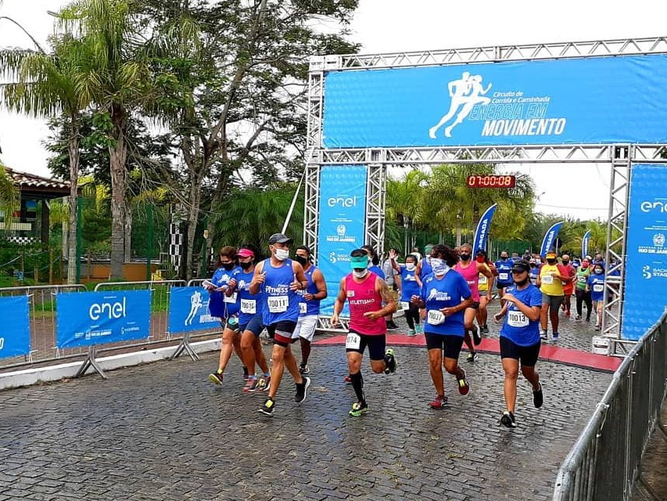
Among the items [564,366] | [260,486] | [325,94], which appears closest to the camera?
[260,486]

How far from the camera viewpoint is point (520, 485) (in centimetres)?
622

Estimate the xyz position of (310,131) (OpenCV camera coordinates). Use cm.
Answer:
(-51, -264, 1674)

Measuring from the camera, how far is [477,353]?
13731 millimetres

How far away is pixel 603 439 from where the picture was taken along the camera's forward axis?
13.2ft

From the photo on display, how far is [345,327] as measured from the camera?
16.0 metres

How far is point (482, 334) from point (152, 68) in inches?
431

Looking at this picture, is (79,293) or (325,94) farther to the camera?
(325,94)

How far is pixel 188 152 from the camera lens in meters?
25.0

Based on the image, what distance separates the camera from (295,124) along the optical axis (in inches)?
1000

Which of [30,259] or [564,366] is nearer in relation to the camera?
[564,366]

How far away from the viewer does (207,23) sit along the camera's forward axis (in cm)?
2434

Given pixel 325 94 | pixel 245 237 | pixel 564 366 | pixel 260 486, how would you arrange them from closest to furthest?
1. pixel 260 486
2. pixel 564 366
3. pixel 325 94
4. pixel 245 237

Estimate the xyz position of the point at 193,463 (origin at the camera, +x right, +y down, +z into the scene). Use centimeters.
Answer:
(-119, 181, 639)

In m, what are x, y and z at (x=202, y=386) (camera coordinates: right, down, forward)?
(-1.73, 1.78, 9.88)

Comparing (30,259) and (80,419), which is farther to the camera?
(30,259)

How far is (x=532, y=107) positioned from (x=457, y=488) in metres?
10.1

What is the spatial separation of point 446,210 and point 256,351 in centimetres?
3337

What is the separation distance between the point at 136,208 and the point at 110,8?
652 centimetres

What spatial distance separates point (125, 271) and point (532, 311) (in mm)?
16585

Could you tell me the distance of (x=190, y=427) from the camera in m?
7.65

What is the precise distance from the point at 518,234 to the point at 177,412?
5300 centimetres

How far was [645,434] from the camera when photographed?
6.95 m
